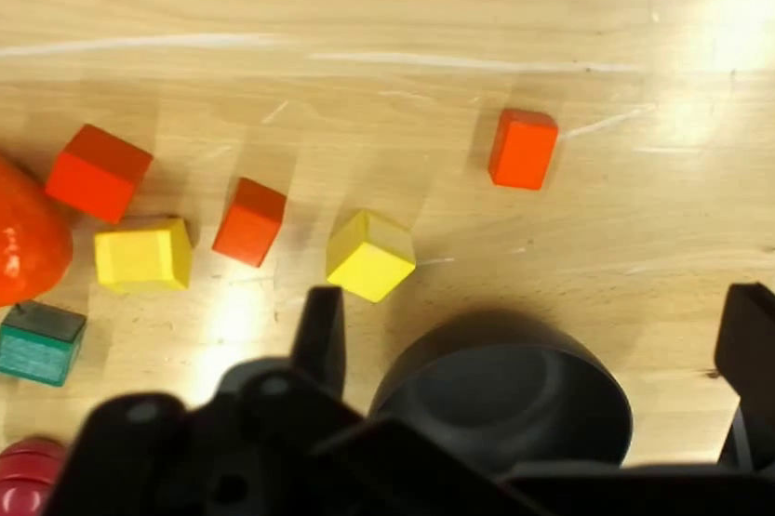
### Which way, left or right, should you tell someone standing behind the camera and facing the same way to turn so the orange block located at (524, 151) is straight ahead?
right

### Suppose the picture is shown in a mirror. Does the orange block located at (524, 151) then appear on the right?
no

